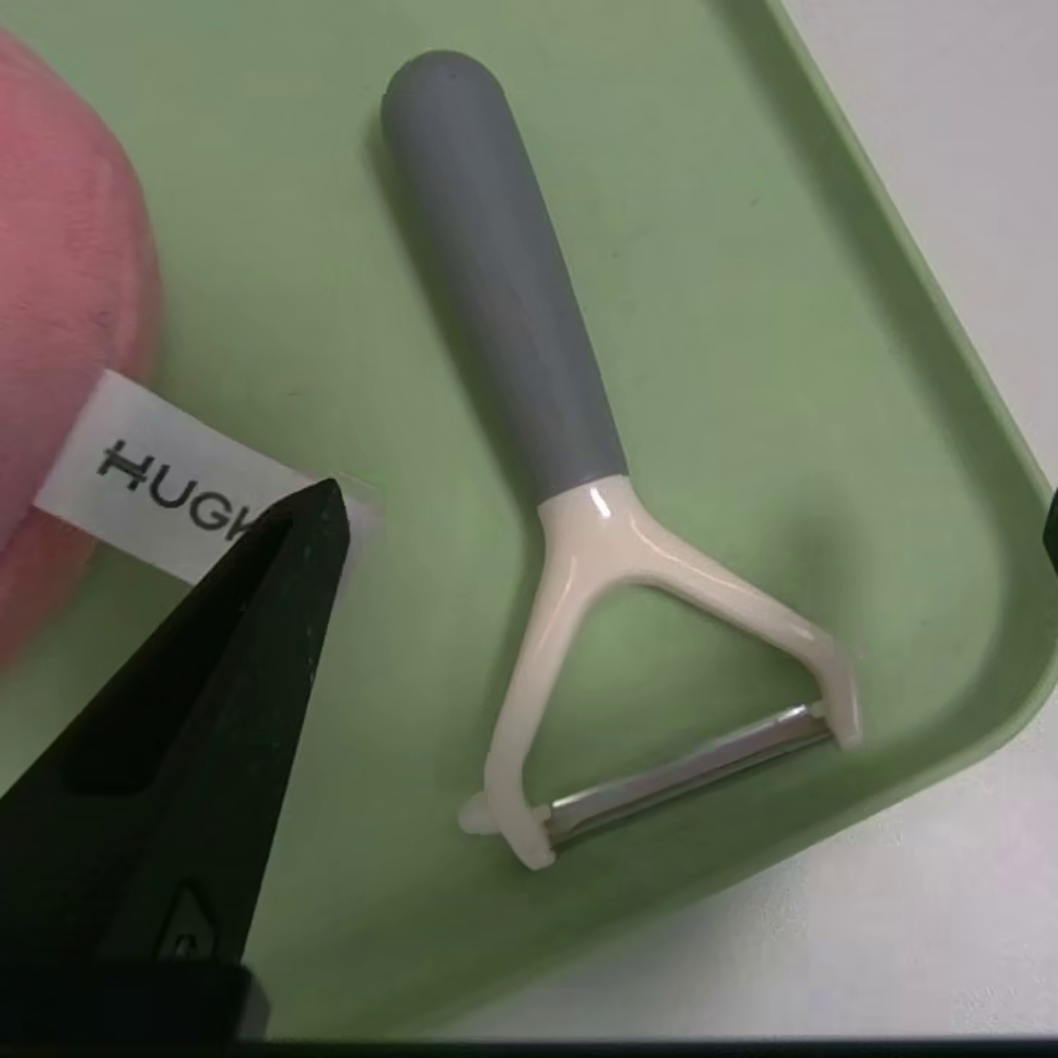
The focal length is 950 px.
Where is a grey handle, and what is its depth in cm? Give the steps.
Position in the image: (448, 122)
Opposite edges: (419, 56), (596, 477)
Size in pixels = sqrt((596 - 419)**2 + (477 - 56)**2) = 457 px
Physical size ~ 8.2 cm
Depth = focal length * physical size / size in pixels = 950 * 8.2 / 457 = 17.0 cm
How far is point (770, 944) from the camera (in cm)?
16.6
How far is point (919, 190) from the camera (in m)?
0.191
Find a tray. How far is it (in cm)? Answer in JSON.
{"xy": [828, 457], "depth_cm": 17.9}
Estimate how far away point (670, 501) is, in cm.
17.7
